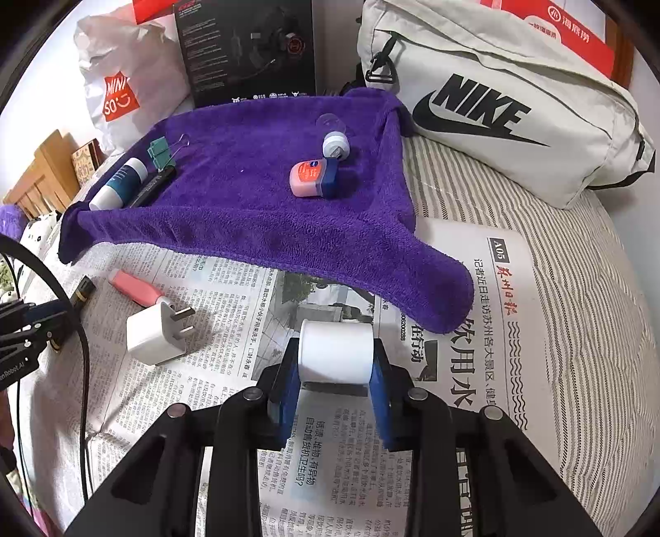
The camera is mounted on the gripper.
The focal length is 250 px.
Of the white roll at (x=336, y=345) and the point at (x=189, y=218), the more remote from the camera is the point at (x=189, y=218).
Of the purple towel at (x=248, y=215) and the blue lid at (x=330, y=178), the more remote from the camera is the blue lid.
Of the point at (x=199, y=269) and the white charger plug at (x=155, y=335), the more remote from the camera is the point at (x=199, y=269).
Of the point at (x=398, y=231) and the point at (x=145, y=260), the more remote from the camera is the point at (x=145, y=260).
